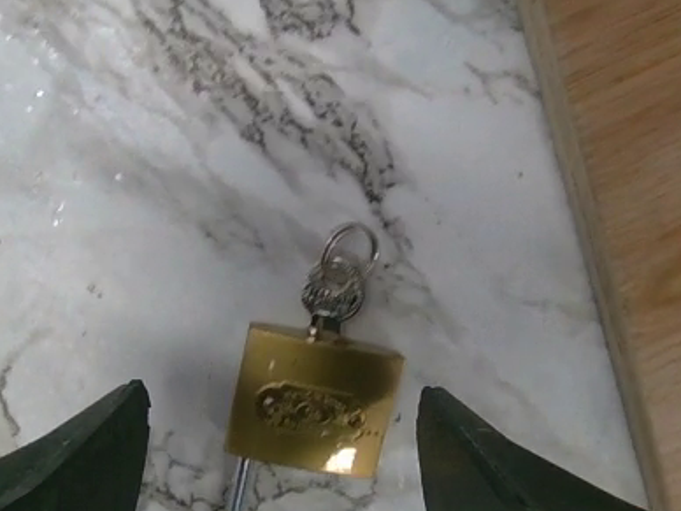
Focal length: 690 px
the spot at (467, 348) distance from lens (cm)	17.0
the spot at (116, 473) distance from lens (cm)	11.3
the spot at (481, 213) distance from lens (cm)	16.6
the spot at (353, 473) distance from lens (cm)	15.9
